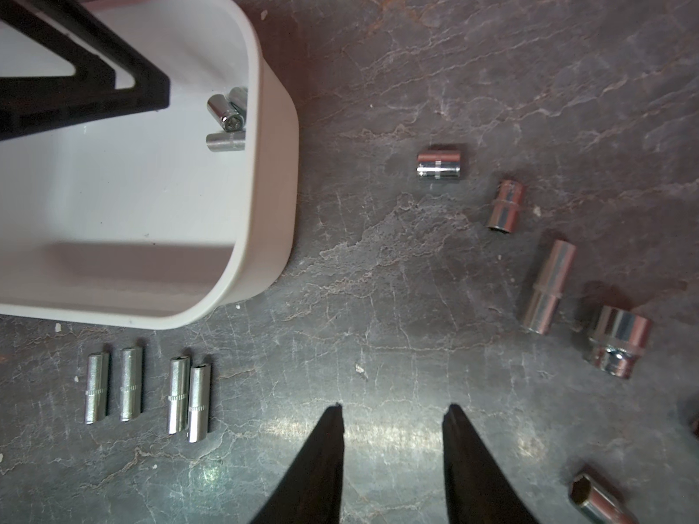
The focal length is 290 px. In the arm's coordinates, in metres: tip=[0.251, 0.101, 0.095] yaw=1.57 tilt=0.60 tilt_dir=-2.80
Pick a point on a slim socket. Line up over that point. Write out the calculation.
Slim socket: pixel (133, 353)
Spot straight below the gripper: (422, 361)
Error right in the picture ≈ -0.209 m
Error up in the picture ≈ -0.005 m, after correcting for the viewing angle (in raw pixels, the point is above the landing spot)
Picture right, in the arm's axes = (cos(yaw), sin(yaw)) = (cos(1.57), sin(1.57)) = (0.001, 1.000)
Picture up, in the arm's axes = (-sin(yaw), cos(yaw)) = (-1.000, 0.001)
Move = error right · picture right + error up · picture up = -0.209 · (0.001, 1.000) + (-0.005) · (-1.000, 0.001) = (0.005, -0.209) m
Target = tip + move = (0.251, 0.101) + (0.005, -0.209) = (0.256, -0.108) m
Distance to move = √(0.005² + (-0.209)²) = 0.209 m
Lined up to begin with (within 0.02 m)? 0.209 ≥ 0.02, so no
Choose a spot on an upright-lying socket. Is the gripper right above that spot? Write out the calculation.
Upright-lying socket: pixel (200, 374)
Spot straight below the gripper: (422, 361)
Error right in the picture ≈ -0.155 m
Error up in the picture ≈ -0.016 m
Picture right, in the arm's axes = (cos(yaw), sin(yaw)) = (cos(1.57), sin(1.57)) = (0.001, 1.000)
Picture up, in the arm's axes = (-sin(yaw), cos(yaw)) = (-1.000, 0.001)
Move = error right · picture right + error up · picture up = -0.155 · (0.001, 1.000) + (-0.016) · (-1.000, 0.001) = (0.016, -0.155) m
Target = tip + move = (0.251, 0.101) + (0.016, -0.155) = (0.267, -0.054) m
Distance to move = √(0.016² + (-0.155)²) = 0.156 m
Lined up (within 0.02 m)? 0.156 ≥ 0.02, so no
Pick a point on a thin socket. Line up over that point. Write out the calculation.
Thin socket: pixel (552, 275)
Spot straight below the gripper: (422, 361)
Error right in the picture ≈ 0.071 m
Error up in the picture ≈ 0.048 m
Picture right, in the arm's axes = (cos(yaw), sin(yaw)) = (cos(1.57), sin(1.57)) = (0.001, 1.000)
Picture up, in the arm's axes = (-sin(yaw), cos(yaw)) = (-1.000, 0.001)
Move = error right · picture right + error up · picture up = 0.071 · (0.001, 1.000) + 0.048 · (-1.000, 0.001) = (-0.048, 0.071) m
Target = tip + move = (0.251, 0.101) + (-0.048, 0.071) = (0.203, 0.172) m
Distance to move = √((-0.048)² + 0.071²) = 0.086 m
Lined up to begin with (within 0.02 m)? 0.086 ≥ 0.02, so no
